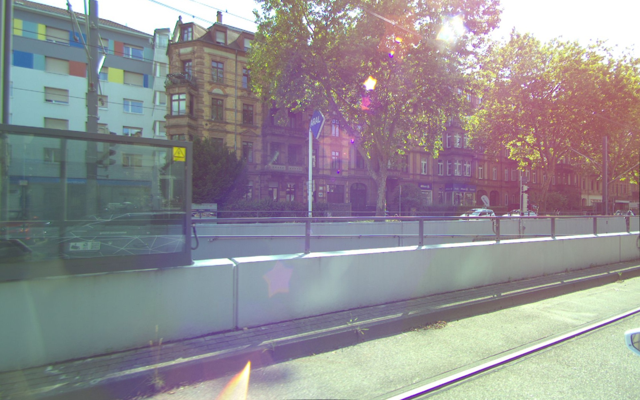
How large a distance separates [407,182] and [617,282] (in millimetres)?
31185

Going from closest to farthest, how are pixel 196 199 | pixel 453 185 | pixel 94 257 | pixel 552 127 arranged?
pixel 94 257
pixel 196 199
pixel 552 127
pixel 453 185

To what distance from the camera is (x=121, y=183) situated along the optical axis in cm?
292

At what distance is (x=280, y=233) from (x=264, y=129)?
69.4 ft

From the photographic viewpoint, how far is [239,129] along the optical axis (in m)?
31.5

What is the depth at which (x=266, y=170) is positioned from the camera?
103 ft

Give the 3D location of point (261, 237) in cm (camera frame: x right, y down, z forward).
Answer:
(-224, 123, 1201)

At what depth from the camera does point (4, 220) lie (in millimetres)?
2588

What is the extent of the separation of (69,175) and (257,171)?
3000 centimetres

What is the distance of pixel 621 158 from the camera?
42.7m

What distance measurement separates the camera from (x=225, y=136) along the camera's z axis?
30.9m

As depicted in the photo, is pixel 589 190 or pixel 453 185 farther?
pixel 589 190

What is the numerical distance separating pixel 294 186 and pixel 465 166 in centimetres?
2669

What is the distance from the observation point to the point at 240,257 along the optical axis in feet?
38.0

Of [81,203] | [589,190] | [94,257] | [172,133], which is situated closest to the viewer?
[81,203]

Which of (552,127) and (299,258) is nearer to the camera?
(299,258)

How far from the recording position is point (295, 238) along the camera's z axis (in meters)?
12.7

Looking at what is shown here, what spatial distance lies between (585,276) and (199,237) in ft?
33.9

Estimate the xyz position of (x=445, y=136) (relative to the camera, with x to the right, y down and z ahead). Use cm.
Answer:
(1728, -895, 4616)

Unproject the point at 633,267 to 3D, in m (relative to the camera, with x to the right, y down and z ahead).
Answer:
(7.36, 1.49, 7.77)

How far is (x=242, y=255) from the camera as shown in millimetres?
11617

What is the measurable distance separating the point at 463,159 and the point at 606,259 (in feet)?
135
